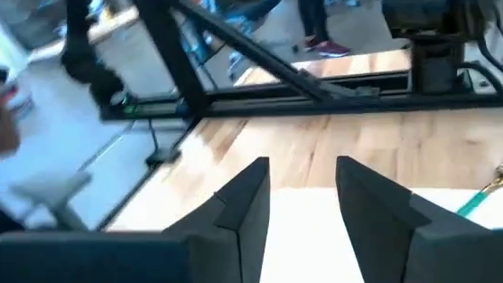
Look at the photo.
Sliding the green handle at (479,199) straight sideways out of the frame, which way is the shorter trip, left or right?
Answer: Right.
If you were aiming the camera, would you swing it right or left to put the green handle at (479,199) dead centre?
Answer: Right.
